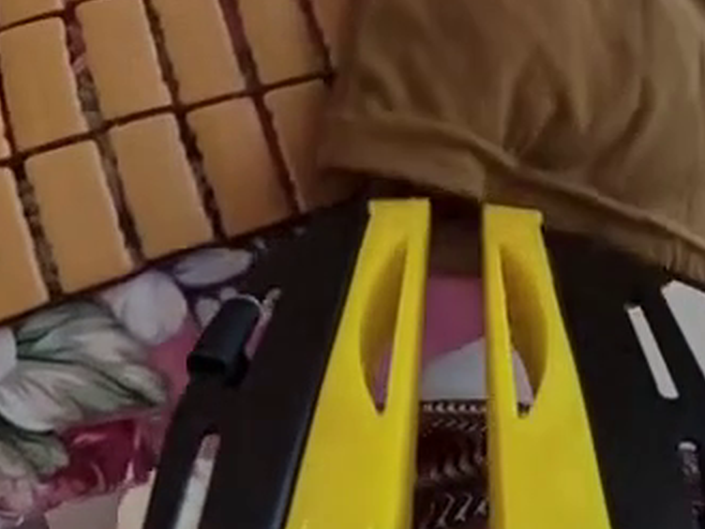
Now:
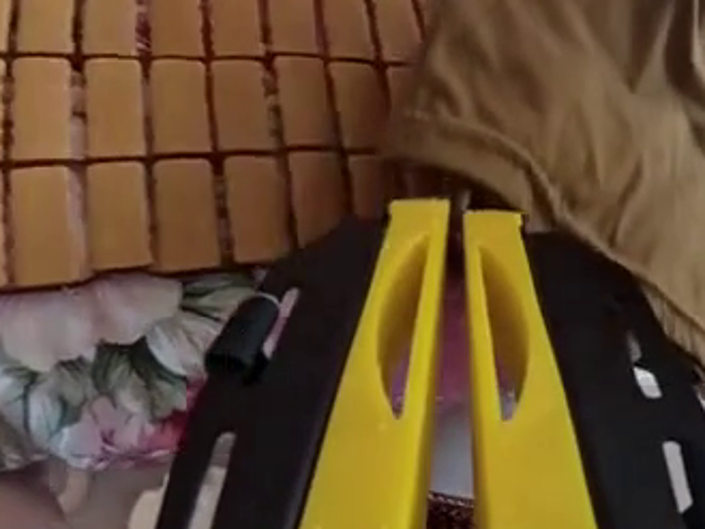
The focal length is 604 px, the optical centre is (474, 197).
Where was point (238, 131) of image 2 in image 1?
[45, 115]
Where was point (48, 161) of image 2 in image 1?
out of view
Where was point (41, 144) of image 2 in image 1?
out of view
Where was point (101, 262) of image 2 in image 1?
out of view
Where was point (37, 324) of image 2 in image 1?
out of view
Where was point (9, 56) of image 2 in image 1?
out of view
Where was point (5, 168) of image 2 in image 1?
out of view
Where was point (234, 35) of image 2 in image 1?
out of view
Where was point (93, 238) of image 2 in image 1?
out of view
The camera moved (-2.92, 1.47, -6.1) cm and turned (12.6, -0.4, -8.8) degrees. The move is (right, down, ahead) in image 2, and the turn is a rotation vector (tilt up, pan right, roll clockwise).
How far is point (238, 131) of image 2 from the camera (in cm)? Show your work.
Match in image 1: (45, 115)
Lens distortion: too large to triangulate
Estimated depth ≈ 20.3 cm
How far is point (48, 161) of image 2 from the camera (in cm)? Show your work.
Match in image 1: out of view, so can't triangulate
Estimated depth ≈ 16.6 cm
